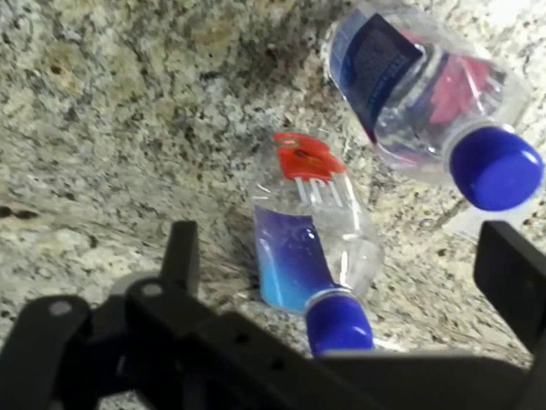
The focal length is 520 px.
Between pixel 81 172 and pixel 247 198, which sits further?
pixel 247 198

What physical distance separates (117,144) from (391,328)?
231mm

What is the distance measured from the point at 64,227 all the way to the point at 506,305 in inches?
8.92

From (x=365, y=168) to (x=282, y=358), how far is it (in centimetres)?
33.0

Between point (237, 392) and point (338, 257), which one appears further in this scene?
point (338, 257)

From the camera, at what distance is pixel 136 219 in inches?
13.22

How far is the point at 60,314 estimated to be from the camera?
0.104 meters

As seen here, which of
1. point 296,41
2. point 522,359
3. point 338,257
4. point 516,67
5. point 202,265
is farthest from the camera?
point 522,359

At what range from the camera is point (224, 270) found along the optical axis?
0.320 metres

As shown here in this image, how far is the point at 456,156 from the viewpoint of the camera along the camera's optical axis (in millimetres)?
211

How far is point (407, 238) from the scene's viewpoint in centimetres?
45.2

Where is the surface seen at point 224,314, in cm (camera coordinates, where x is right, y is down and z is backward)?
(-0.9, 2.1, -10.0)

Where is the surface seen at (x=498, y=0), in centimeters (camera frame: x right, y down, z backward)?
(14.7, -13.4, -34.4)

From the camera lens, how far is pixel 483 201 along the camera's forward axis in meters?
0.205

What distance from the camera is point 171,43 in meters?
0.333

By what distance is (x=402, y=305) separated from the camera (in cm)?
40.4

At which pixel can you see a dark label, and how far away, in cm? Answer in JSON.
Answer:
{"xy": [378, 68], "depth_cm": 25.5}

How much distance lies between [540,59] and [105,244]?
1.050 ft
